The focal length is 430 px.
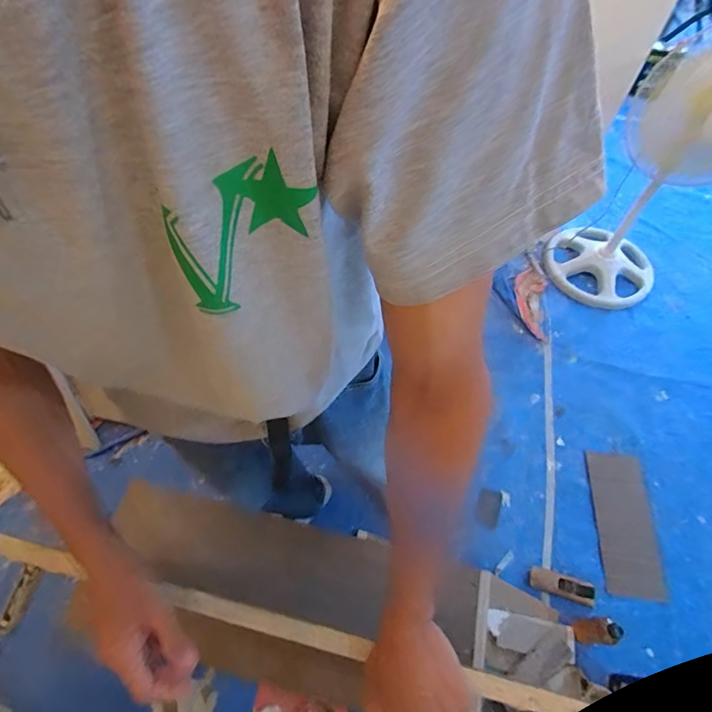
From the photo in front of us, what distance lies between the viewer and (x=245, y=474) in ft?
2.38

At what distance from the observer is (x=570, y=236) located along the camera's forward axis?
1796 millimetres

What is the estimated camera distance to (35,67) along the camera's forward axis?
128mm

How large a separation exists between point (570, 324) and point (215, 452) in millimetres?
1524

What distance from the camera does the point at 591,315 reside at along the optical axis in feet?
5.57

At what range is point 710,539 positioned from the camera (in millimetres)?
1298

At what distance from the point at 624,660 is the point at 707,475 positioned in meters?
0.65

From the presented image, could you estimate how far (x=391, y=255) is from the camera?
0.693 ft

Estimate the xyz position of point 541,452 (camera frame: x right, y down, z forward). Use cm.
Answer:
(58.8, 30.7, 138.5)

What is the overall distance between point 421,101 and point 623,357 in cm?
174.8

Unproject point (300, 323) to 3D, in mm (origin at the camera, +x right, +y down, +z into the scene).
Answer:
(-34, -20, 262)

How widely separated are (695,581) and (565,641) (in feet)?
1.53

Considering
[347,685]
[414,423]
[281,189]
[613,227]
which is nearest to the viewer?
[281,189]

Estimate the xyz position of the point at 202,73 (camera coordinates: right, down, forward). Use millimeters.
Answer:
(-51, -94, 145)

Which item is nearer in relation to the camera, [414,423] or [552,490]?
[414,423]

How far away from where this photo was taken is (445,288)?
231 millimetres

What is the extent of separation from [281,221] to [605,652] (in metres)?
1.43

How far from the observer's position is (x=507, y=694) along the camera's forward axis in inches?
16.51

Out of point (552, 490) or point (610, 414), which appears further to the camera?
point (610, 414)

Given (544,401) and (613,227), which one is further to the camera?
(613,227)

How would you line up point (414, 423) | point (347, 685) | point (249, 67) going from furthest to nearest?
point (347, 685) > point (414, 423) > point (249, 67)

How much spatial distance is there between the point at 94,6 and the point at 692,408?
1891 mm

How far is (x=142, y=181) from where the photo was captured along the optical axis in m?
0.18
